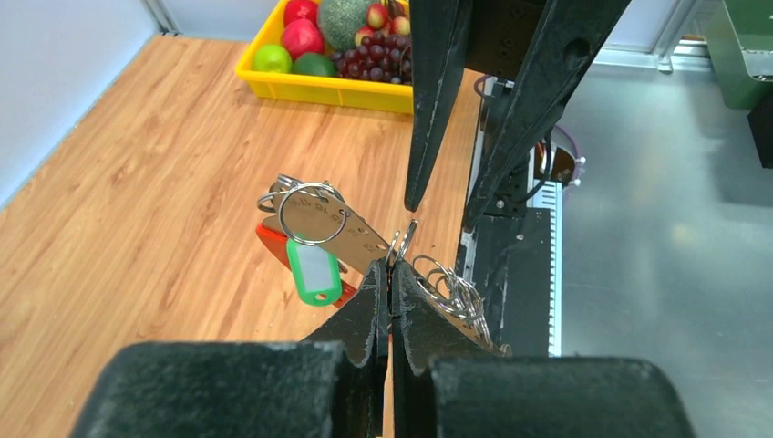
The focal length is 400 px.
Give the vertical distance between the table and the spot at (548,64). 38.0 cm.
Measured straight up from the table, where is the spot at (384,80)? 5.5 cm.
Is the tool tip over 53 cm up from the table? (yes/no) No.
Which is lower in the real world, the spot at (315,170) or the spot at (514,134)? The spot at (315,170).
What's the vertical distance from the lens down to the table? 46.7 cm.
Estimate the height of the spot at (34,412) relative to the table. 0.0 cm.
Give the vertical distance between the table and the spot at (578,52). 38.4 cm.
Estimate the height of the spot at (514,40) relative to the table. 36.4 cm.
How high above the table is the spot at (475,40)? 36.0 cm.
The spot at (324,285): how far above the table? 32.7 cm.
